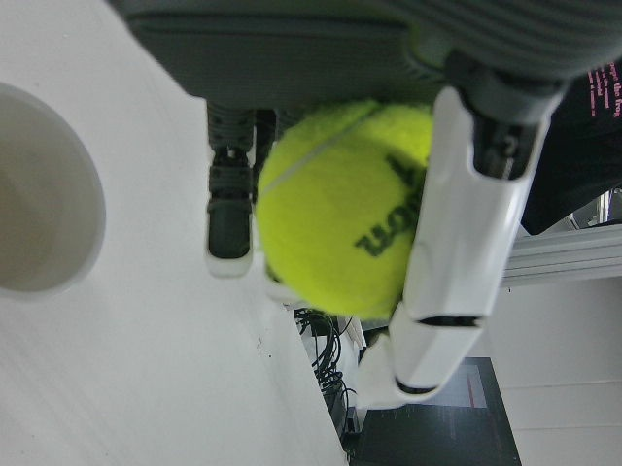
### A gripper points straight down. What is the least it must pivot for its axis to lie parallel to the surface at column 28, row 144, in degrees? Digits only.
22

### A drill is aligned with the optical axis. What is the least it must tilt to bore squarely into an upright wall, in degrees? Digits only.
17

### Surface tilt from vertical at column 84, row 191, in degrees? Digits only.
18

